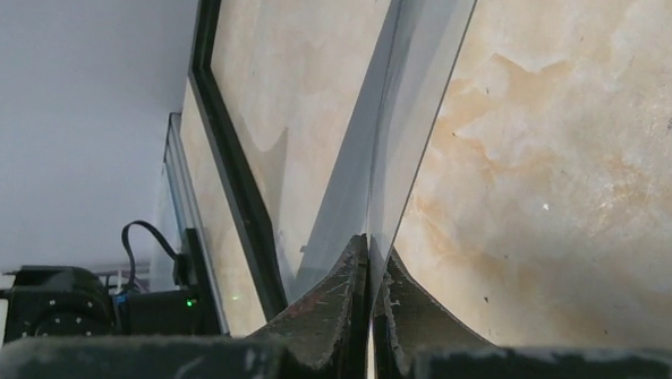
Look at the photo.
Looking at this photo, what's the depth of the point at column 232, row 276? In millimetres, please. Digits only.
398

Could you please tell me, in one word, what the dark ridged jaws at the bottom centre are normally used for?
Gripping

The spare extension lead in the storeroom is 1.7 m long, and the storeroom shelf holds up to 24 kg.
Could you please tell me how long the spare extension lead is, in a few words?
1.7 m long

Who's closer to the camera, the point at column 87, row 278 or the point at column 485, row 310?
point at column 485, row 310

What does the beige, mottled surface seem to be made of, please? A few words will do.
Marble or marble-look tile

Identify whichever of the thin sheet seen at column 419, row 51 and the point at column 117, row 123 lies farther from the camera.
point at column 117, row 123

From the camera's point of view, is the point at column 130, row 153 or the point at column 66, row 333 farther away?
point at column 130, row 153

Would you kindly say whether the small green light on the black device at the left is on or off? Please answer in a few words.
It is on

